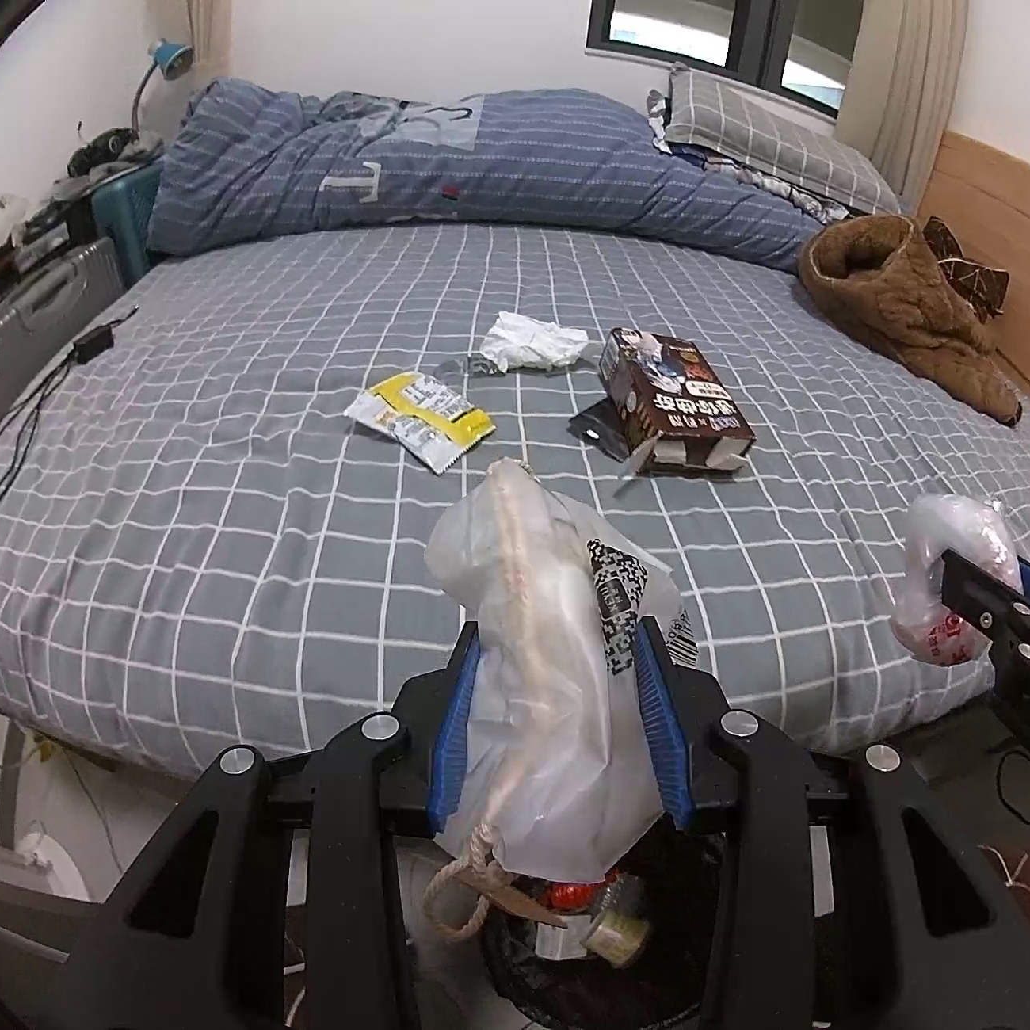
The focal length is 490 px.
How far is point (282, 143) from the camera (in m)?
0.657
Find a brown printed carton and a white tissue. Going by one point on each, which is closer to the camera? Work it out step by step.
Brown printed carton: pixel (665, 391), depth ~ 38.0 cm
White tissue: pixel (520, 341), depth ~ 45.6 cm
Depths: 38.0 < 45.6
Answer: brown printed carton
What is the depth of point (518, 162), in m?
0.734
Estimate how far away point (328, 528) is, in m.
0.304
